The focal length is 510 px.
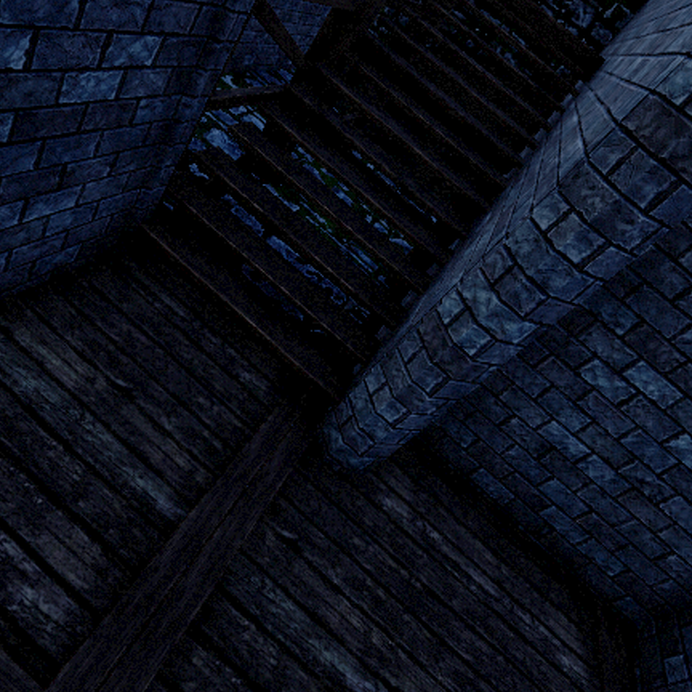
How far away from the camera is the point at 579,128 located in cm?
346

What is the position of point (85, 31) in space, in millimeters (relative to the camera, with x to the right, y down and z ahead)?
(-1103, -1334, 1980)

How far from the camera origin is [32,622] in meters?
2.29

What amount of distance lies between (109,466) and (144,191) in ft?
5.94

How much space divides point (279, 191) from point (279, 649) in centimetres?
446

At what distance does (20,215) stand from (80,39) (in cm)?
101

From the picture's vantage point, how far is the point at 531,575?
4269 millimetres

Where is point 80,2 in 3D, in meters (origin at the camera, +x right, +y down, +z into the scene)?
(-1.06, -1.37, 1.85)

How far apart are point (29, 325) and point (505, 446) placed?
3.44 metres

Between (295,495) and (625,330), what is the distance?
238 cm

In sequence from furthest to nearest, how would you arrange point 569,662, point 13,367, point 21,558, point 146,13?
point 569,662 > point 13,367 > point 21,558 > point 146,13

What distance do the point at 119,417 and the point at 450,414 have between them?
2.45 meters

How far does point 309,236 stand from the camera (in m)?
4.17

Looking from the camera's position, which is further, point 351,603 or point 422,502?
point 422,502

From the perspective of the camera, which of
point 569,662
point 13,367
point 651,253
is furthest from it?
point 569,662

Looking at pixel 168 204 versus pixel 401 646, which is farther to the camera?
pixel 168 204

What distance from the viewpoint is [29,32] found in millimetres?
1778

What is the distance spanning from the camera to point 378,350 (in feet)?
13.1

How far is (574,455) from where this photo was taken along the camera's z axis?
156 inches

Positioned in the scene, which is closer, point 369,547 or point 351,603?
point 351,603

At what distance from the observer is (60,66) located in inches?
79.3

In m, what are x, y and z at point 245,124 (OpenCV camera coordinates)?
(-0.89, -1.97, 4.28)

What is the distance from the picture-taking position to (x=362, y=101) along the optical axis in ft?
15.2
